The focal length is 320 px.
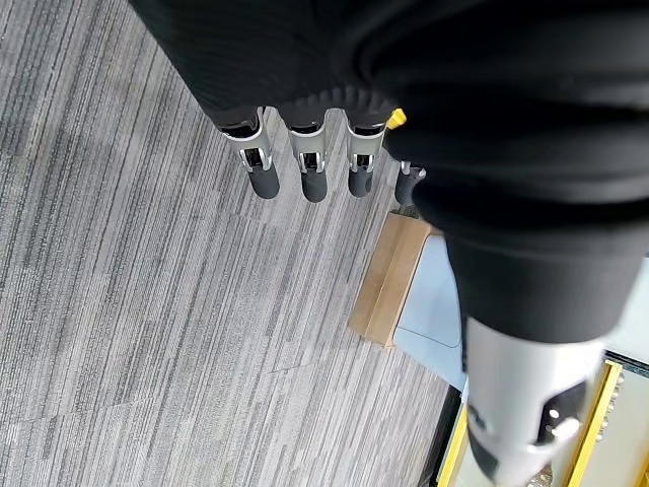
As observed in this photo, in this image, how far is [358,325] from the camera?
3.071 ft

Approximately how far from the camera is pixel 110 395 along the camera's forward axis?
494mm

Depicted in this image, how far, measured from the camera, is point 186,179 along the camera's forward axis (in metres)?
0.49

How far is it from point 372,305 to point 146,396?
609mm

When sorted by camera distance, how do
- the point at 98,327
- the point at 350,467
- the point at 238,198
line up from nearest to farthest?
the point at 98,327
the point at 238,198
the point at 350,467

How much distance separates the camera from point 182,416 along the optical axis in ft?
1.94

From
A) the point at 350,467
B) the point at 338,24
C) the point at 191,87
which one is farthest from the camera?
the point at 350,467

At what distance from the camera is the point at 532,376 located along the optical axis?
0.06 m

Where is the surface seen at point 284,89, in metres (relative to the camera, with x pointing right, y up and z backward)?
(-0.012, 0.044, -0.082)

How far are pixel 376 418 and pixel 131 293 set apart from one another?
1009 millimetres

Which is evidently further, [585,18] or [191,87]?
[191,87]

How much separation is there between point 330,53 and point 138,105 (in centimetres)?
47.1

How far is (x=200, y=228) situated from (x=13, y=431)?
0.36 m

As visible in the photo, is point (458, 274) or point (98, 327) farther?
point (98, 327)

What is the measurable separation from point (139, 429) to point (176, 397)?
0.07 metres

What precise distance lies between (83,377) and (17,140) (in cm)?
32.4

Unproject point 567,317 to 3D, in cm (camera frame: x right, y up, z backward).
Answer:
(4.1, -1.0, -5.5)

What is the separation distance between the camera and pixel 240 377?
66.8cm

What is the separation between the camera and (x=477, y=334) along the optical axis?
6.8cm

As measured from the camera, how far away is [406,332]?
90.7cm

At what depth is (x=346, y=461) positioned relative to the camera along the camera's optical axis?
1.10 meters

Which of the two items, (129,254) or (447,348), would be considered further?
(447,348)

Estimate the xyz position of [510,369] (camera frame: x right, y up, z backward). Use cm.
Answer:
(3.6, -2.2, -6.4)
